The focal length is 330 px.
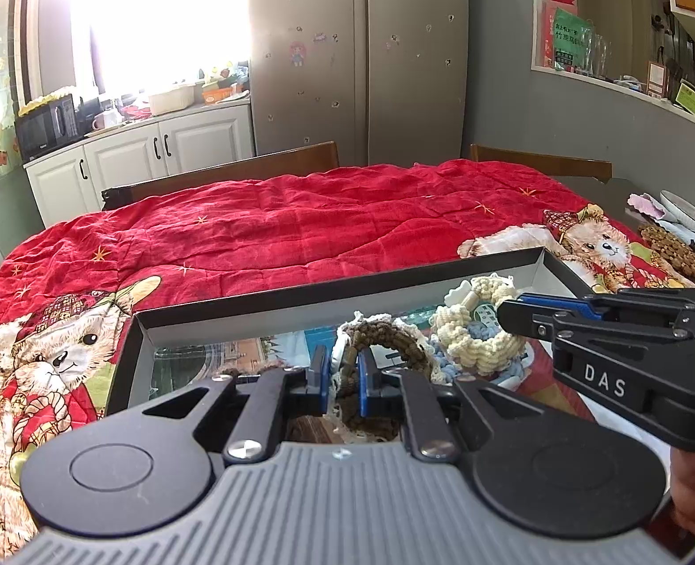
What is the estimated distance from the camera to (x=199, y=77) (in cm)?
141.7

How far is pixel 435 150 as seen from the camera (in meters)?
1.332

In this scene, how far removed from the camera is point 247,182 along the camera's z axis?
427mm

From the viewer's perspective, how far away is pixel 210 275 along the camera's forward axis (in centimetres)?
27.7

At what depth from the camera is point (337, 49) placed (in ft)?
3.258

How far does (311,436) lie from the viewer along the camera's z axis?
0.498 feet

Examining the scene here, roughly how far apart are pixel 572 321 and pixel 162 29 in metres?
2.212

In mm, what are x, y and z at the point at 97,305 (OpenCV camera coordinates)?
(-230, 22, 240)

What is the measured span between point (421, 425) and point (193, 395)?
60mm

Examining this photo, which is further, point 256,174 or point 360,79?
point 360,79

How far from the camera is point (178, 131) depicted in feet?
4.248

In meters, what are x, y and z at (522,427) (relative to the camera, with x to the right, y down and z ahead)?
(0.040, 0.033, 0.063)

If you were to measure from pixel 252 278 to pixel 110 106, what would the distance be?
6.010ft

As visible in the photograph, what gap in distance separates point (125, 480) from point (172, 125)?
1.651 m

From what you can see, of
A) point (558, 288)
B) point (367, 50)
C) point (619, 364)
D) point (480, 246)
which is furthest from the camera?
point (367, 50)

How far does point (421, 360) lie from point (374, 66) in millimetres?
1252

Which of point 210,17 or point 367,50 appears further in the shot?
point 210,17

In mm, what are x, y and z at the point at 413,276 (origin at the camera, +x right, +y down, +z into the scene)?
(45, -4, 222)

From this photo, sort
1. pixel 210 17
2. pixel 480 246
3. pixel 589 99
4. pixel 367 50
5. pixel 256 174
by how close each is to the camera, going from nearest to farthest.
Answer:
pixel 480 246 < pixel 256 174 < pixel 589 99 < pixel 367 50 < pixel 210 17

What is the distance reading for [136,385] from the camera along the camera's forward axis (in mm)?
159

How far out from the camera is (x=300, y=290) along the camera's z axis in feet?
0.675

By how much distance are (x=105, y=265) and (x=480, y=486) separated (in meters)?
0.374

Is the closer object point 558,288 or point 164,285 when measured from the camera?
point 558,288
